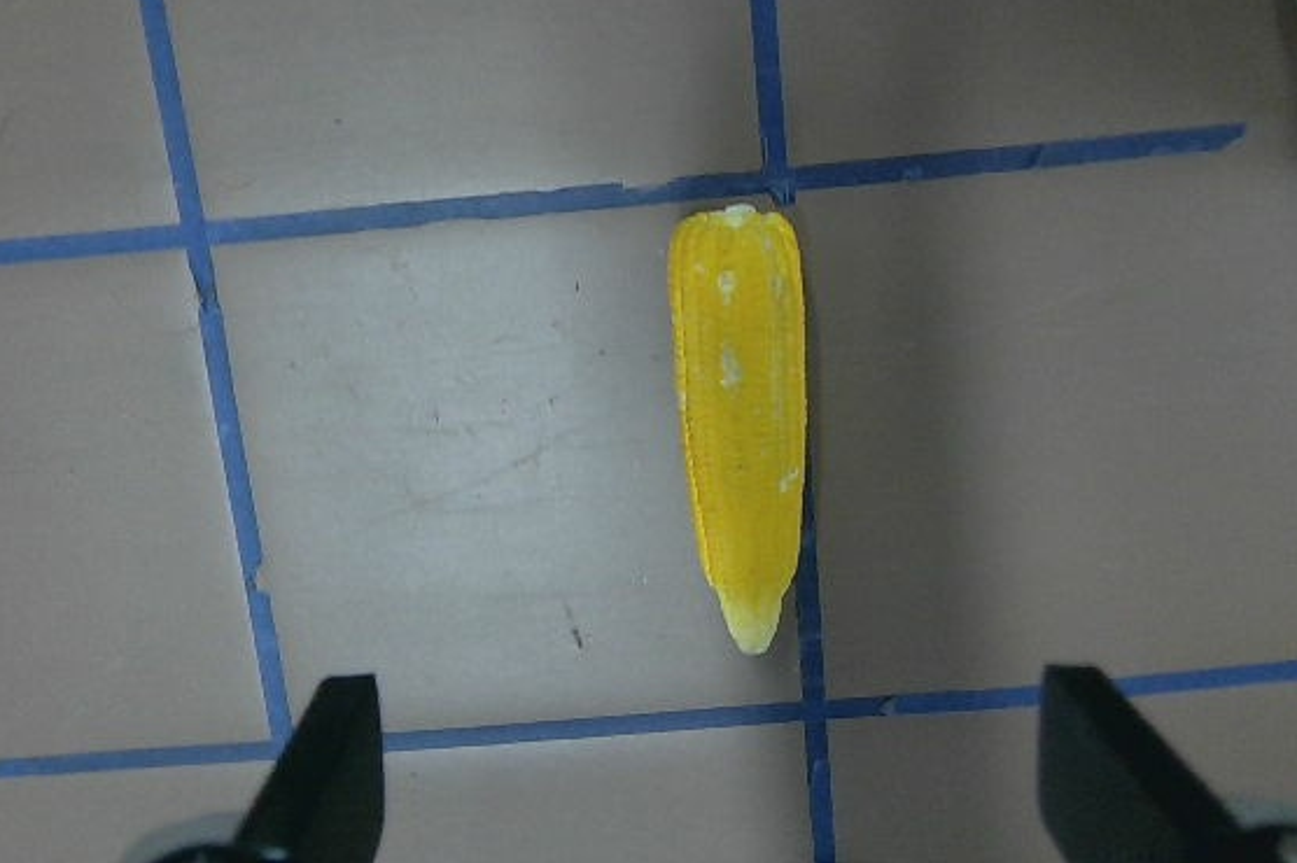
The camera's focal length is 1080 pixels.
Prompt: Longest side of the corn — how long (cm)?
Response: 18.0

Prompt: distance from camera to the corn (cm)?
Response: 38.9

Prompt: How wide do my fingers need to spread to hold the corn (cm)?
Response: 4.5

